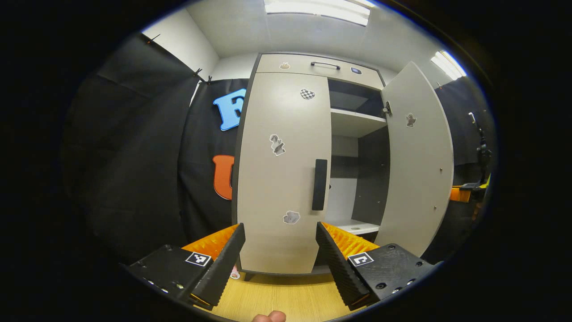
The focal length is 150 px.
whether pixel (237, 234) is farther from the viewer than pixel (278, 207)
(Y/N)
N
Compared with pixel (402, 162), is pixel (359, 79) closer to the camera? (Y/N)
N
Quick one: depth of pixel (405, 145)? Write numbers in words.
eleven inches
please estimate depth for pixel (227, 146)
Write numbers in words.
thirty inches
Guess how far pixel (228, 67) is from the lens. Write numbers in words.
thirty-three inches
